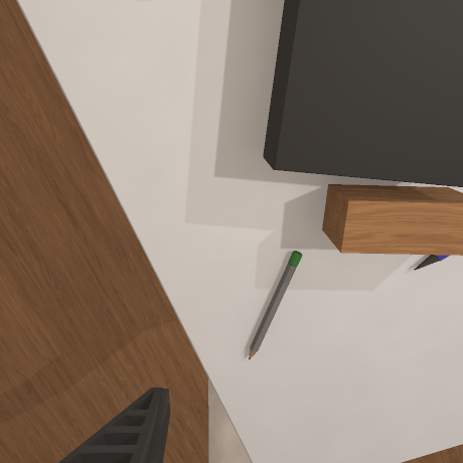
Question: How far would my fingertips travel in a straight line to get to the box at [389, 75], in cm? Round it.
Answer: 23 centimeters.

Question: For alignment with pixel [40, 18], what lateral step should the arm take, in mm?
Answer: Left: 169 millimeters.

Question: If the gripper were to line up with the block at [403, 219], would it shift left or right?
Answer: Right.

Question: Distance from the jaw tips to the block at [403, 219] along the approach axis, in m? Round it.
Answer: 0.21 meters.

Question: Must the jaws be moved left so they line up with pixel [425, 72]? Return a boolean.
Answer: False

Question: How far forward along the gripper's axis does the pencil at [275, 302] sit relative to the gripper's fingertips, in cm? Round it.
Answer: 25 centimeters.

